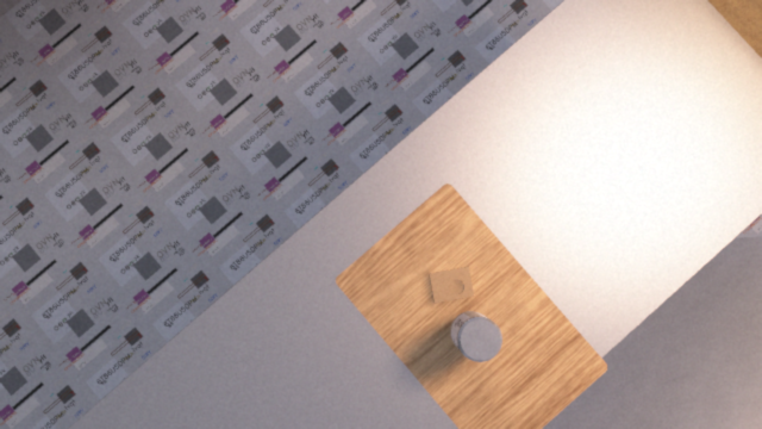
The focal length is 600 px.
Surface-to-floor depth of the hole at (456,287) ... 5 millimetres
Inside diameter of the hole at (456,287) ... 27 millimetres
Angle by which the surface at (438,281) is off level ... 1 deg
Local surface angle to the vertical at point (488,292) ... 90 deg
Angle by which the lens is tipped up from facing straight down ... 4 deg
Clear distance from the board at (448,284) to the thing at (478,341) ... 25 millimetres
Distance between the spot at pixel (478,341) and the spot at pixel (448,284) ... 139 millimetres
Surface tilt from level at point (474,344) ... 0 deg
